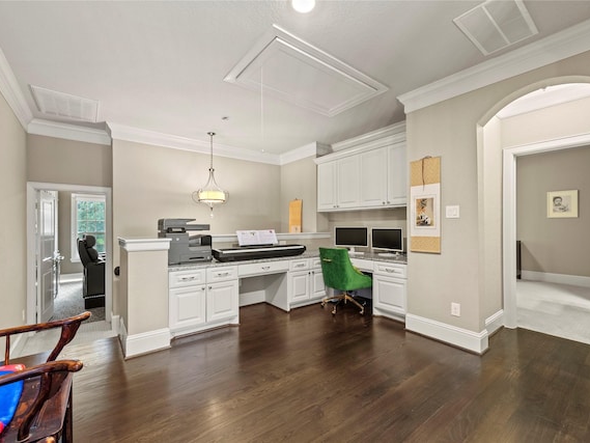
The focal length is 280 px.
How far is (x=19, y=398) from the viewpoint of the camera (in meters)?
1.03

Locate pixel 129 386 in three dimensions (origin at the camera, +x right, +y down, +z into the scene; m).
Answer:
(-1.32, 1.31, 2.23)

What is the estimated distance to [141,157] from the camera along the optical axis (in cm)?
416

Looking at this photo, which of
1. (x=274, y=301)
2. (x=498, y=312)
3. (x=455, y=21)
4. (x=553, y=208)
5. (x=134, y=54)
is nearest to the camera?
(x=455, y=21)

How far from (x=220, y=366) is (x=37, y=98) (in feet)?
11.2

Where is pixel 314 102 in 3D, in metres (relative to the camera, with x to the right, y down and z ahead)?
(0.23, -1.40, 3.31)

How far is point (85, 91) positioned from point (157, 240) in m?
1.72

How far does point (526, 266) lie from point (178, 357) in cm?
710

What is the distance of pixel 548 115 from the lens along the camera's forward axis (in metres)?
3.02

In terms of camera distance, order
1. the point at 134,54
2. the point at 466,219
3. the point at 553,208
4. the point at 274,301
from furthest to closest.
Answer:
the point at 553,208 > the point at 274,301 > the point at 466,219 > the point at 134,54

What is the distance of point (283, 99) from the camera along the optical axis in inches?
125

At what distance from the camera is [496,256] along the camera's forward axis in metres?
3.27

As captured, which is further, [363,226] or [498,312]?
[363,226]

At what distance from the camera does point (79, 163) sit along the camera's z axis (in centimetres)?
396

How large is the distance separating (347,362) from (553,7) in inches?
120

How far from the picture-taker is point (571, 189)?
549cm

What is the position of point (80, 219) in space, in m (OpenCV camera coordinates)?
(-5.72, -0.06, 7.49)

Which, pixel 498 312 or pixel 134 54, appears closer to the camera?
pixel 134 54

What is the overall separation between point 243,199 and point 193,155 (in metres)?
1.14

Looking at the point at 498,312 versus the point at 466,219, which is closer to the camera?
the point at 466,219

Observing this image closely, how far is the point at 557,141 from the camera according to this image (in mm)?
2940

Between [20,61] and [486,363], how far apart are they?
15.9 feet

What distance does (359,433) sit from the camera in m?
1.70
